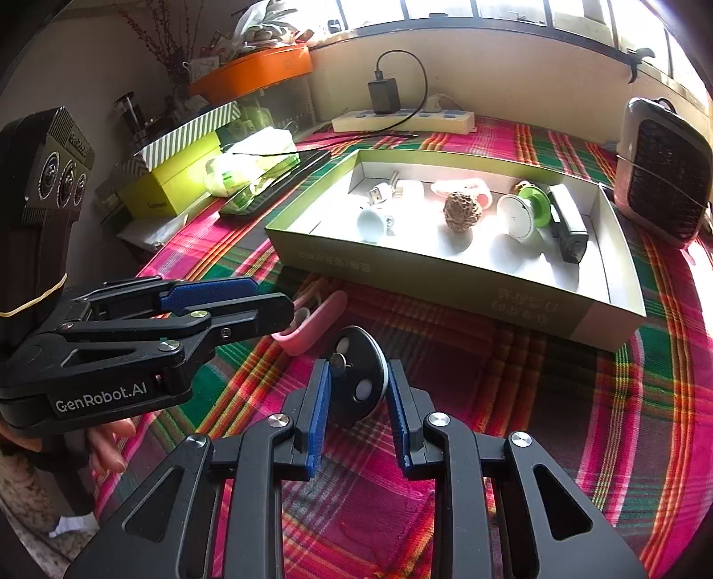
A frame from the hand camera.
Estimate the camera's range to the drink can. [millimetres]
Not in view

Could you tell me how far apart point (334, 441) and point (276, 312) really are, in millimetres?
Approximately 67 mm

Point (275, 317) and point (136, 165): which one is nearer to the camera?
Point (275, 317)

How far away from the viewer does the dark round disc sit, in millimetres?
Approximately 111 mm

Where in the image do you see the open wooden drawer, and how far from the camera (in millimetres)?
No open wooden drawer in view

